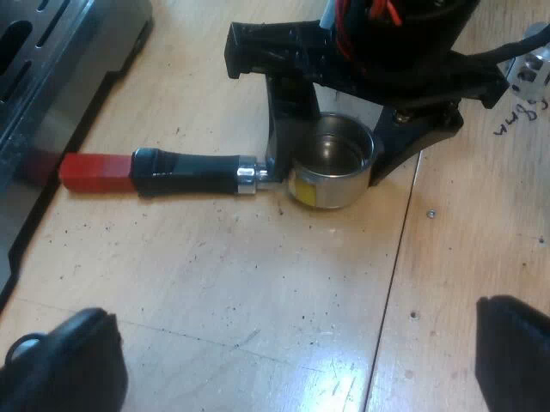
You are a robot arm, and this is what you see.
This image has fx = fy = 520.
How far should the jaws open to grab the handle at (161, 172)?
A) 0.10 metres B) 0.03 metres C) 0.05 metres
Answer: B
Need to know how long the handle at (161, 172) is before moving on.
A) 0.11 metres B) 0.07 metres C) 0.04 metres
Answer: B
